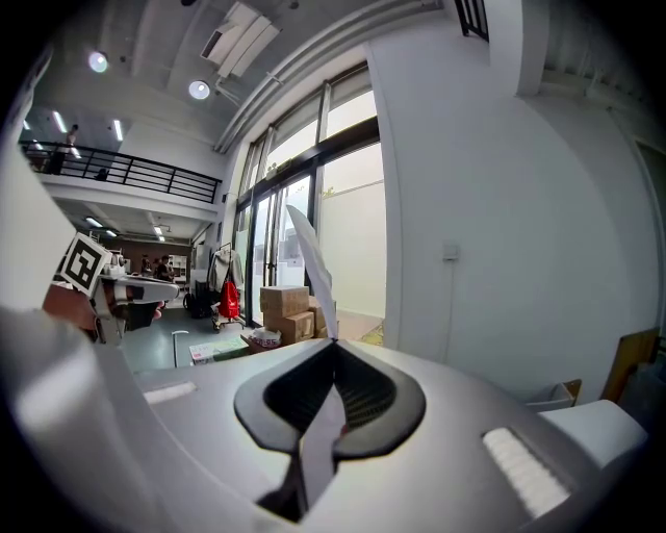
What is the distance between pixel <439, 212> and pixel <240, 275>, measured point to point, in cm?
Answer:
298.3 cm
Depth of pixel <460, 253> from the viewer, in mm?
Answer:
716 mm
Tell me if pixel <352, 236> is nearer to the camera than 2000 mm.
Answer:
Yes
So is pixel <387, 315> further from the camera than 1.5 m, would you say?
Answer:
No
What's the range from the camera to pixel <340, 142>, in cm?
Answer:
153.3 cm
